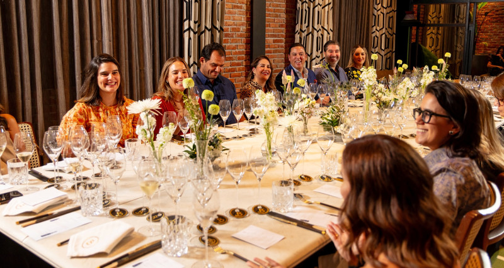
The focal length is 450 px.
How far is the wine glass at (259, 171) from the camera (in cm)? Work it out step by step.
Opposite edges: (253, 147), (259, 204)
Real span: about 24.7 cm
Apparent span = sqrt((259 - 253)^2 + (204 - 147)^2) = 57 px
Depth = focal length * real span / apparent span = 450 * 24.7 / 57 = 195.0 cm
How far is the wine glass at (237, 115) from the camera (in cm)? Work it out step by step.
Opposite edges: (238, 98), (238, 137)
Real span: about 28.0 cm
Apparent span = 137 - 98 = 39 px
Depth = focal length * real span / apparent span = 450 * 28.0 / 39 = 323.1 cm
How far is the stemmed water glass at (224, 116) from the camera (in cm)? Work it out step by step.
Opposite edges: (223, 99), (225, 132)
Real span: about 23.1 cm
Apparent span = sqrt((225 - 223)^2 + (132 - 99)^2) = 33 px
Depth = focal length * real span / apparent span = 450 * 23.1 / 33 = 315.0 cm
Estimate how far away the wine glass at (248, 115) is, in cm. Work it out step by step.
Opposite edges: (247, 97), (249, 133)
Real span: about 26.7 cm
Apparent span = sqrt((249 - 247)^2 + (133 - 97)^2) = 36 px
Depth = focal length * real span / apparent span = 450 * 26.7 / 36 = 333.8 cm
